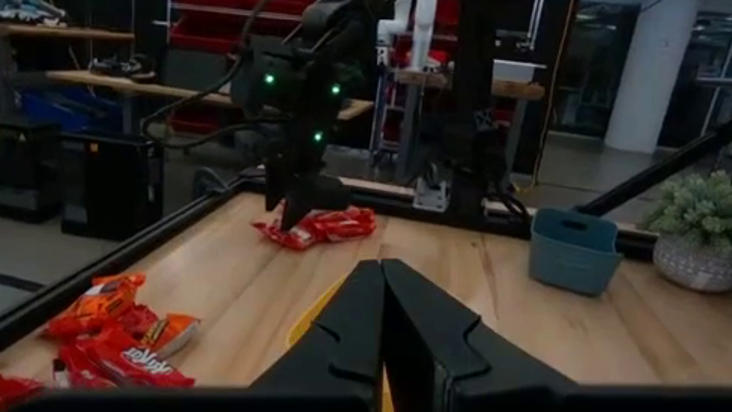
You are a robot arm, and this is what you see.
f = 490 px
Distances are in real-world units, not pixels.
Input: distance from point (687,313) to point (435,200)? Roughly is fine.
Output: Approx. 0.4 metres.
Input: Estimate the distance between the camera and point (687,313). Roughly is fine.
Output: Approx. 0.6 metres.
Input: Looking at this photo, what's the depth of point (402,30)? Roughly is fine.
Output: Approx. 2.6 metres.
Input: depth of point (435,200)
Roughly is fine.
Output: Approx. 0.8 metres.
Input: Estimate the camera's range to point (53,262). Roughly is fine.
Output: Approx. 2.1 metres.
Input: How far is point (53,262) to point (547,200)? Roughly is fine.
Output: Approx. 3.1 metres.
